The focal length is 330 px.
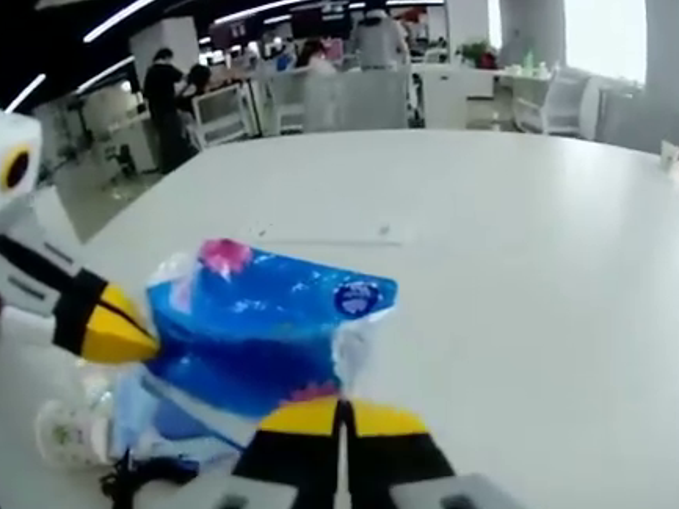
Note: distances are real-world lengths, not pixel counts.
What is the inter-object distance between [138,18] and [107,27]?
0.622 metres

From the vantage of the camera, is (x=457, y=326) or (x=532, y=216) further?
(x=532, y=216)

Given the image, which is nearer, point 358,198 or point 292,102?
point 358,198

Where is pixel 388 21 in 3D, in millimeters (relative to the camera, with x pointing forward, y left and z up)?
(2071, -380, 1825)

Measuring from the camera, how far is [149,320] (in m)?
0.171

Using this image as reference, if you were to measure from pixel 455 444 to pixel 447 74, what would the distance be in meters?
3.004

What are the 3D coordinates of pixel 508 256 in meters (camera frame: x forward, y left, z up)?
(0.410, -0.233, -0.002)

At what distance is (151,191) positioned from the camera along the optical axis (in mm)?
841

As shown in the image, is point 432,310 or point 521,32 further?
point 521,32

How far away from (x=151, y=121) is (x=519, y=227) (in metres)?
3.864

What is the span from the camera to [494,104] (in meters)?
4.117

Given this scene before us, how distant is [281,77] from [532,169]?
7.275ft

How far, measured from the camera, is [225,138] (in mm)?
2689

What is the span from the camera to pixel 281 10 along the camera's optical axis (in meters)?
4.446

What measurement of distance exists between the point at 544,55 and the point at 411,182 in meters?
4.611

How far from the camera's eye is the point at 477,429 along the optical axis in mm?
234

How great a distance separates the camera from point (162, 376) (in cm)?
15.9

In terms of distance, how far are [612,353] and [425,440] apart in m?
0.325

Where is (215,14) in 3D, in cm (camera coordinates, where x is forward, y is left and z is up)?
(448.4, 225.3, 437.6)

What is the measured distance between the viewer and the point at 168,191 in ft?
2.624

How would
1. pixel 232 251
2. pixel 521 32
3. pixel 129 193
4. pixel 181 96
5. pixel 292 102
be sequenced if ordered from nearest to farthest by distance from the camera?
1. pixel 232 251
2. pixel 292 102
3. pixel 181 96
4. pixel 129 193
5. pixel 521 32

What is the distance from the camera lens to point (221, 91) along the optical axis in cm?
244.6

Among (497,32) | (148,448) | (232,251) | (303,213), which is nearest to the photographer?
(232,251)
